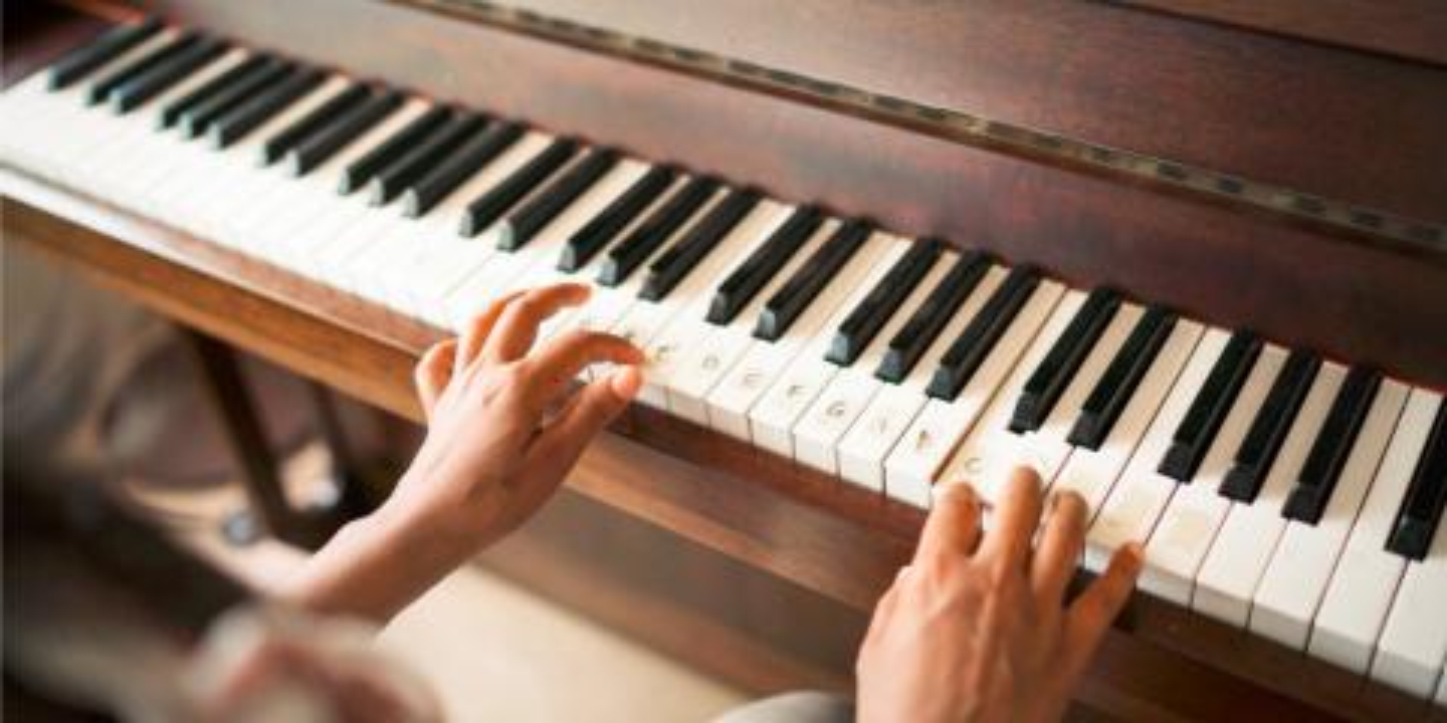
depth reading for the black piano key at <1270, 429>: 1.079 meters
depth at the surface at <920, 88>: 1.180 meters
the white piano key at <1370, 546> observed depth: 1.023 meters
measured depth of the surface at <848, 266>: 1.211 meters
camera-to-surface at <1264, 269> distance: 1.113 meters
